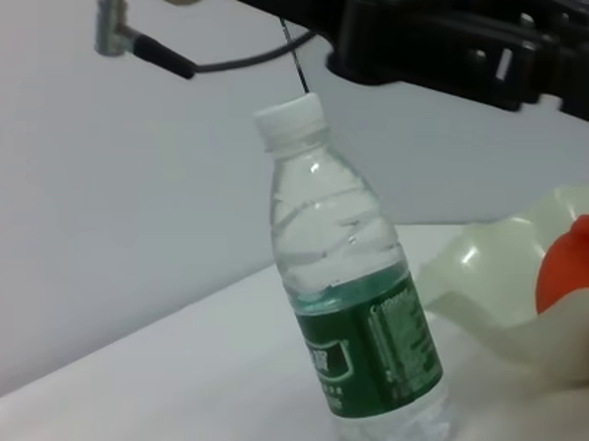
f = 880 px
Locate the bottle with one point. (356,319)
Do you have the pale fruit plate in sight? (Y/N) Y
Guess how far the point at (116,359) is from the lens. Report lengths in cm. 79.0 cm
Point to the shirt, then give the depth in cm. can't see any shirt
